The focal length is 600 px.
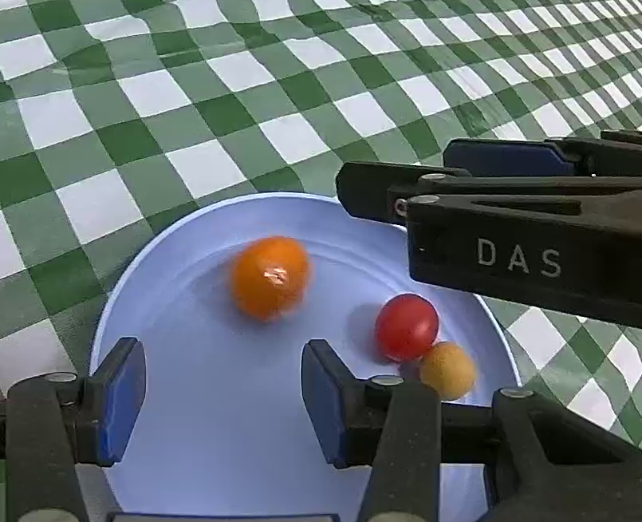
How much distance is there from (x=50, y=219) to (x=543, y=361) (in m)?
0.28

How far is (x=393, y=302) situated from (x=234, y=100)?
0.15 m

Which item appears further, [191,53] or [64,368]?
[191,53]

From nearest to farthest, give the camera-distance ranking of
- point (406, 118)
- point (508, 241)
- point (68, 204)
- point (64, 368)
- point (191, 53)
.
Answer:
point (508, 241), point (64, 368), point (68, 204), point (191, 53), point (406, 118)

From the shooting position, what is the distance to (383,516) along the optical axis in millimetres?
66

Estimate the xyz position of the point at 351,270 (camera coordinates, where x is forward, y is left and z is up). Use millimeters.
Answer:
(296, -15, -5)

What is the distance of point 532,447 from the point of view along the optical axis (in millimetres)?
80

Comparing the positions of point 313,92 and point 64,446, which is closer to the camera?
point 64,446

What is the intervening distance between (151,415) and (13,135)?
0.15 meters

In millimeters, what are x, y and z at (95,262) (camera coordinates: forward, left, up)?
(250, 100, -1)

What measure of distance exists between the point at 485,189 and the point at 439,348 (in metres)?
0.14

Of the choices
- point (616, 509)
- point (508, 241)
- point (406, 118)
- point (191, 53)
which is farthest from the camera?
point (406, 118)

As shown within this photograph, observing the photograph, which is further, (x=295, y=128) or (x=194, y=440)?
(x=295, y=128)

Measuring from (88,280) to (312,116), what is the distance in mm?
172

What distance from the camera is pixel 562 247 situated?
11.5 centimetres

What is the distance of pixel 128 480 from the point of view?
202 mm

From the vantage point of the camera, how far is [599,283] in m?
0.11

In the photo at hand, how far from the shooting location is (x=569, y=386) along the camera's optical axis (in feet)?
1.05

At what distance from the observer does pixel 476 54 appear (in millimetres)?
471

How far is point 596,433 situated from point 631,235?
0.04 metres

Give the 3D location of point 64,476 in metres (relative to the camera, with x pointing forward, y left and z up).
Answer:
(0.068, 0.032, -0.029)

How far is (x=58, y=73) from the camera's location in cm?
28.9

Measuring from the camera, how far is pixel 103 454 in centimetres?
9.3
